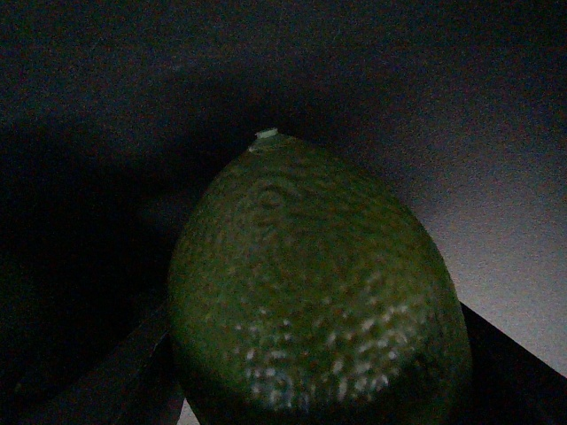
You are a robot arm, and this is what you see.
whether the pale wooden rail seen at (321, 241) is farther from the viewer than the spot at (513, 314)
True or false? This image doesn't seem to have a pale wooden rail in it.
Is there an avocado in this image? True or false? true
